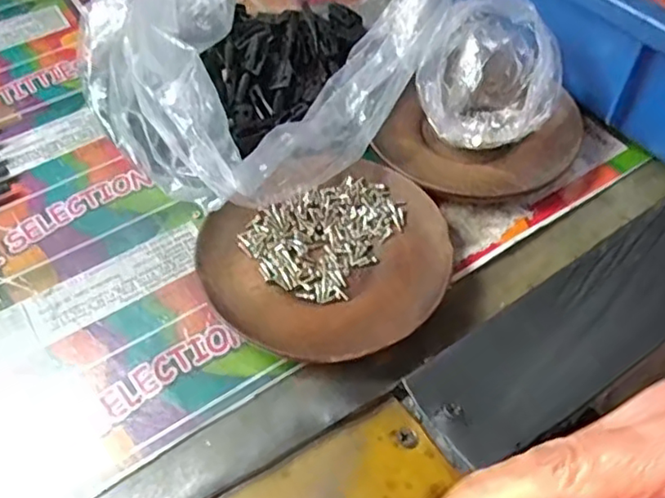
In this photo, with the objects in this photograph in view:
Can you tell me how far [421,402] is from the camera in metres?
0.253

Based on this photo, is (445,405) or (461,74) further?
(461,74)

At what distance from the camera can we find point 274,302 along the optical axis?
0.916 ft

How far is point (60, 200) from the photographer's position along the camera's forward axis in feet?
1.086

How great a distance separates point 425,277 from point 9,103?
275 millimetres

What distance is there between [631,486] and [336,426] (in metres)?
0.120

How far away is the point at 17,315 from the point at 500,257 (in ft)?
0.756

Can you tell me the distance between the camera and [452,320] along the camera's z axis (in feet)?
0.928

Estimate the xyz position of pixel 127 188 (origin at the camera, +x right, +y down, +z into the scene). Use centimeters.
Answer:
(-11.1, -3.3, 33.6)

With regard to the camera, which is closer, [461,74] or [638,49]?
[638,49]

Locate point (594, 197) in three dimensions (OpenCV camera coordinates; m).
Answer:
(0.136, -0.027, 0.323)

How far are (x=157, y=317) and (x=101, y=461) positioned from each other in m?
0.068

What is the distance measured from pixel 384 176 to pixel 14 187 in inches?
7.82

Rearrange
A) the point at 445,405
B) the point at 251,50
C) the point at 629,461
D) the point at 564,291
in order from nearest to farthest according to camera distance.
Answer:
the point at 629,461
the point at 445,405
the point at 564,291
the point at 251,50

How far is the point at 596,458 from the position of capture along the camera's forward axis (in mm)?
170

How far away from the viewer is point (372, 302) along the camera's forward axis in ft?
0.909

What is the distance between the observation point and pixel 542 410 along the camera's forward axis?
0.254 metres

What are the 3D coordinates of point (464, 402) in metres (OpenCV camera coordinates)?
(0.054, 0.063, 0.254)

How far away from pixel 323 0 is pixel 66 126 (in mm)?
194

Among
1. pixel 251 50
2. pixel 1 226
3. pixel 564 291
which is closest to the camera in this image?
pixel 564 291

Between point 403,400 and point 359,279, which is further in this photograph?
point 359,279

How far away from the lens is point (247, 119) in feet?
1.171

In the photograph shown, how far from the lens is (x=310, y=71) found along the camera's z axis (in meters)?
0.376
